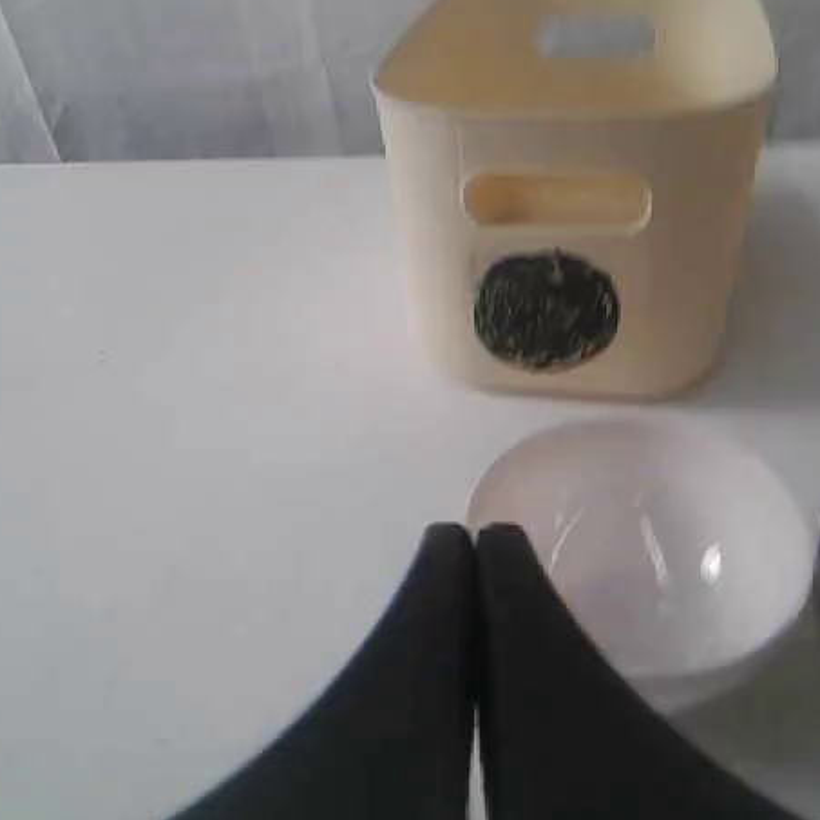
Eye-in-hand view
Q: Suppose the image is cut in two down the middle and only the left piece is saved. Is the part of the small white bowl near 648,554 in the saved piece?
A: No.
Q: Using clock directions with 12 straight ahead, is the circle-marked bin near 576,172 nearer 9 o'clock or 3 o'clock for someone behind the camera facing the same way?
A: 3 o'clock.
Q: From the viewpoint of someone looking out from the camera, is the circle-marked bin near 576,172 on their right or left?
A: Right.
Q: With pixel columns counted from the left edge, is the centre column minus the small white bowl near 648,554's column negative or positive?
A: Negative.
